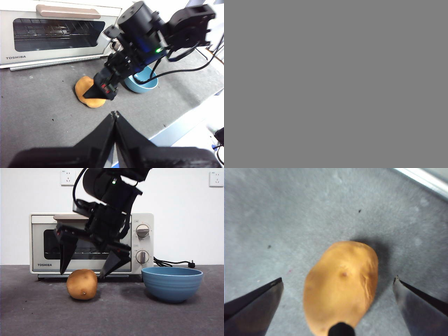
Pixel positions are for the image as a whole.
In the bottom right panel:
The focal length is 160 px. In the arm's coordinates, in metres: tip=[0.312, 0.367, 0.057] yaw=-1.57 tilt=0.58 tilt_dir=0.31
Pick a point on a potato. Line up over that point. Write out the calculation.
Potato: at (341, 285)
Going straight down, the gripper lands at: (338, 282)
Error right in the image: about 0.003 m
Error up in the image: about -0.003 m
Image right, in the arm's axes = (cos(yaw), sin(yaw)) = (cos(-1.57), sin(-1.57)) = (0.001, -1.000)
Image up, in the arm's axes = (-sin(yaw), cos(yaw)) = (1.000, 0.001)
Move = error right * image right + error up * image up = 0.003 * (0.001, -1.000) + (-0.003) * (1.000, 0.001) = (-0.003, -0.003) m
New position = tip + move = (0.312, 0.367) + (-0.003, -0.003) = (0.309, 0.364) m
Distance to move = sqrt((-0.003)^2 + (-0.003)^2) = 0.004 m
Lined up before the move (within 0.02 m)? 0.004 < 0.02, so yes
